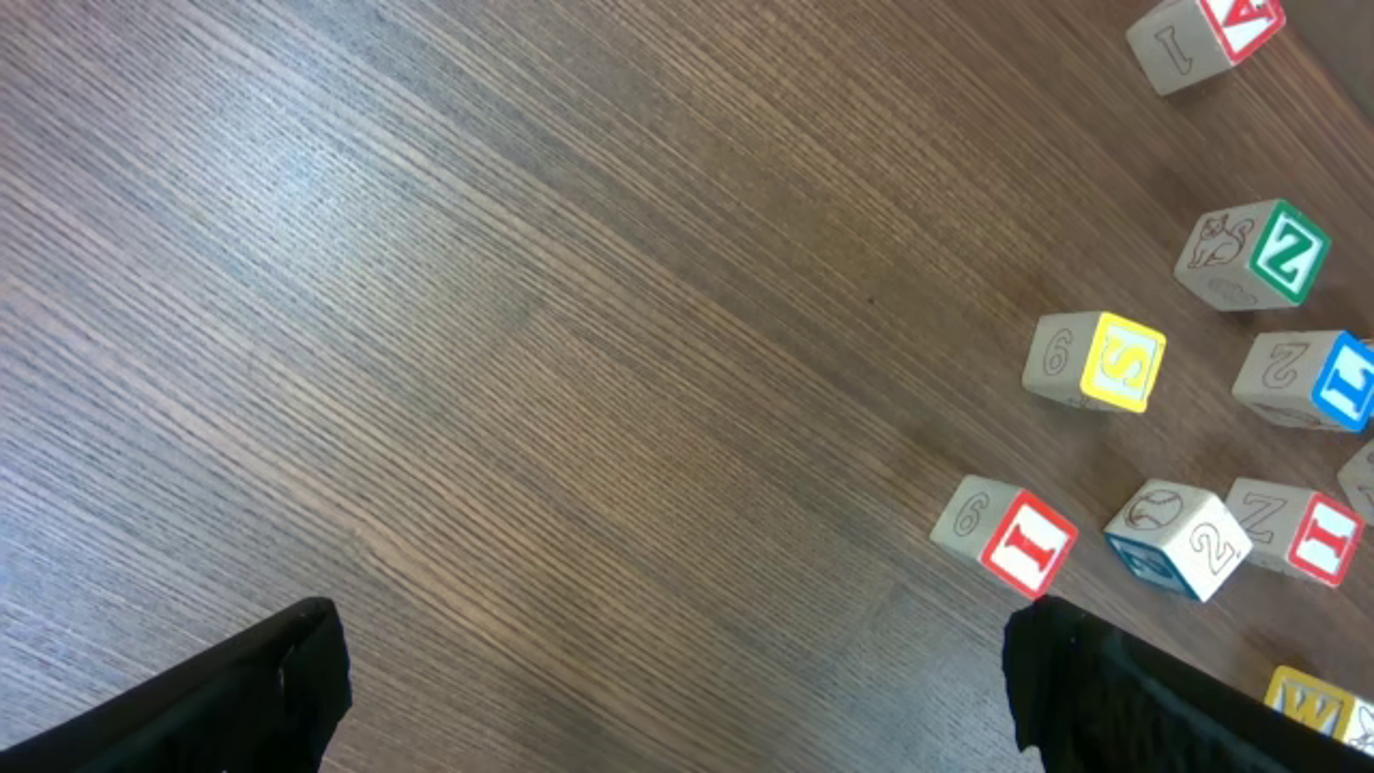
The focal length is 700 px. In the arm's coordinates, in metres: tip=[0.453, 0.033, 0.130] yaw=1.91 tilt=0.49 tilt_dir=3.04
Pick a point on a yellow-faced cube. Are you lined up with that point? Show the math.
Yellow-faced cube: at (1095, 357)
Going straight down, the gripper lands at: (593, 481)
Offset right in the picture ~ 0.170 m
Offset up in the picture ~ 0.043 m
Picture right, in the arm's axes = (cos(yaw), sin(yaw)) = (cos(1.91), sin(1.91)) = (-0.333, 0.943)
Picture up, in the arm's axes = (-sin(yaw), cos(yaw)) = (-0.943, -0.333)
Move = offset right * picture right + offset up * picture up = 0.170 * (-0.333, 0.943) + 0.043 * (-0.943, -0.333) = (-0.097, 0.146) m
New position = tip + move = (0.453, 0.033) + (-0.097, 0.146) = (0.356, 0.179) m
Length of the move = sqrt((-0.097)**2 + 0.146**2) = 0.175 m
Lined up (within 0.02 m)? 0.175 >= 0.02, so no
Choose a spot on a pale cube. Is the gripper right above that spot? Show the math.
Pale cube: at (1175, 535)
Going straight down, the gripper lands at: (593, 481)
Offset right in the picture ~ 0.210 m
Offset up in the picture ~ -0.022 m
Picture right, in the arm's axes = (cos(yaw), sin(yaw)) = (cos(1.91), sin(1.91)) = (-0.333, 0.943)
Picture up, in the arm's axes = (-sin(yaw), cos(yaw)) = (-0.943, -0.333)
Move = offset right * picture right + offset up * picture up = 0.210 * (-0.333, 0.943) + (-0.022) * (-0.943, -0.333) = (-0.049, 0.205) m
New position = tip + move = (0.453, 0.033) + (-0.049, 0.205) = (0.404, 0.238) m
Length of the move = sqrt((-0.049)**2 + 0.205**2) = 0.211 m
Lined up (within 0.02 m)? 0.211 >= 0.02, so no
